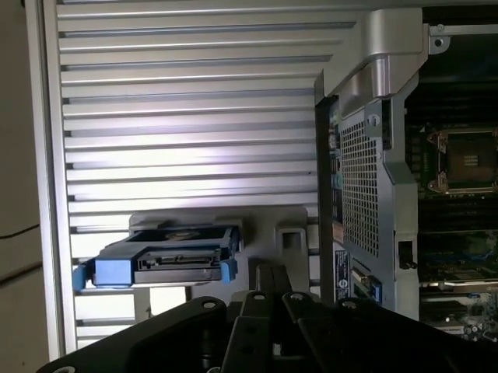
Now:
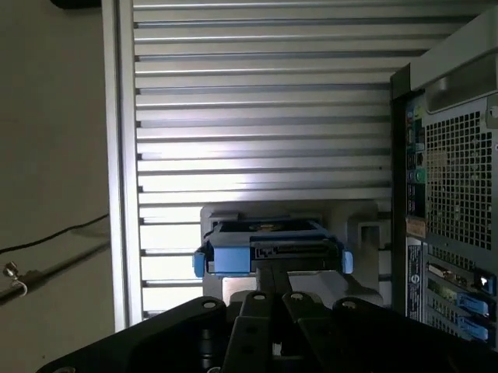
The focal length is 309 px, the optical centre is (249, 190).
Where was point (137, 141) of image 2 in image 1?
[66, 150]
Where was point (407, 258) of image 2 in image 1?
[334, 263]
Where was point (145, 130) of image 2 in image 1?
[75, 139]
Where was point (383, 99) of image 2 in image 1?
[309, 105]
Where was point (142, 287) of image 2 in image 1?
[75, 296]
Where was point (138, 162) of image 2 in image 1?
[67, 171]
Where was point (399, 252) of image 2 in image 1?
[326, 258]
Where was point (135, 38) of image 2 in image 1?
[61, 48]
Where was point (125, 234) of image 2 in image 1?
[58, 242]
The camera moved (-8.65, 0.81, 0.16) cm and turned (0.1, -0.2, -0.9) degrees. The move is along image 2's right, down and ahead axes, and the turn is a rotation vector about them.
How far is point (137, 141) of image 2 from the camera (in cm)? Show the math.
In image 1: (66, 150)
Lens distortion: small
Without the rotation = (66, 150) rotated by (-0.1, 0.2, 0.9) degrees = (68, 148)
Disparity in x = 68 − 137 = -69 px
Pixels from centre = 68 − 249 = -181 px
Depth = (focal length × move right − pixels from centre × move ahead) / disparity = (309 × (-8.65) − (-181) × 0.16) / (-69) = (-2672.85 − (-28.96)) / (-69) = -2643.89 / (-69) = 38.3 cm
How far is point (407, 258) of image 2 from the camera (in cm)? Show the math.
In image 1: (334, 263)
Lens distortion: small
Without the rotation = (334, 263) rotated by (-0.1, 0.2, 0.9) degrees = (334, 265)
Disparity in x = 334 − 407 = -73 px
Pixels from centre = 334 − 249 = 85 px
Depth = (focal length × move right − pixels from centre × move ahead) / disparity = (309 × (-8.65) − 85 × 0.16) / (-73) = (-2672.85 − 13.6) / (-73) = -2686.45 / (-73) = 36.8 cm
